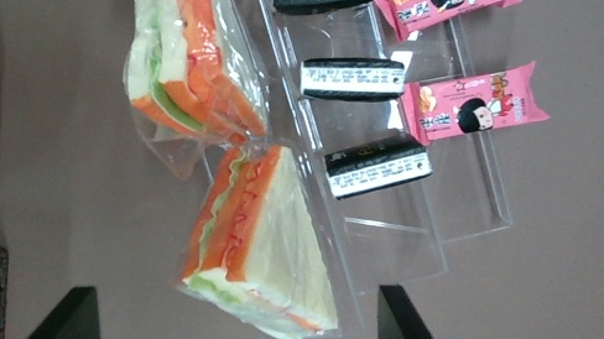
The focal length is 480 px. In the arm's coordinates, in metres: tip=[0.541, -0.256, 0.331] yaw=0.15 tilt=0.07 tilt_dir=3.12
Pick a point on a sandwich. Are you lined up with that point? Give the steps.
Sandwich: pixel (258, 251)
Where the gripper would land: (273, 189)
Offset right in the picture ~ -0.006 m
Offset up in the picture ~ -0.023 m
Picture right, in the arm's axes = (cos(yaw), sin(yaw)) = (cos(0.15), sin(0.15)) = (0.989, 0.149)
Picture up, in the arm's axes = (-sin(yaw), cos(yaw)) = (-0.149, 0.989)
Move = offset right * picture right + offset up * picture up = -0.006 * (0.989, 0.149) + (-0.023) * (-0.149, 0.989) = (-0.003, -0.024) m
Goal = tip + move = (0.541, -0.256) + (-0.003, -0.024) = (0.538, -0.280) m
Length of the move = sqrt((-0.003)**2 + (-0.024)**2) = 0.024 m
Lined up (within 0.02 m)? 0.024 >= 0.02, so no
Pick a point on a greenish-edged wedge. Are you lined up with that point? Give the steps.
Greenish-edged wedge: pixel (196, 46)
Where the gripper would land: (273, 189)
Offset right in the picture ~ -0.037 m
Offset up in the picture ~ 0.084 m
Picture right, in the arm's axes = (cos(yaw), sin(yaw)) = (cos(0.15), sin(0.15)) = (0.989, 0.149)
Picture up, in the arm's axes = (-sin(yaw), cos(yaw)) = (-0.149, 0.989)
Move = offset right * picture right + offset up * picture up = -0.037 * (0.989, 0.149) + 0.084 * (-0.149, 0.989) = (-0.049, 0.078) m
Goal = tip + move = (0.541, -0.256) + (-0.049, 0.078) = (0.492, -0.178) m
Length of the move = sqrt((-0.049)**2 + 0.078**2) = 0.092 m
Lined up (within 0.02 m)? 0.092 >= 0.02, so no
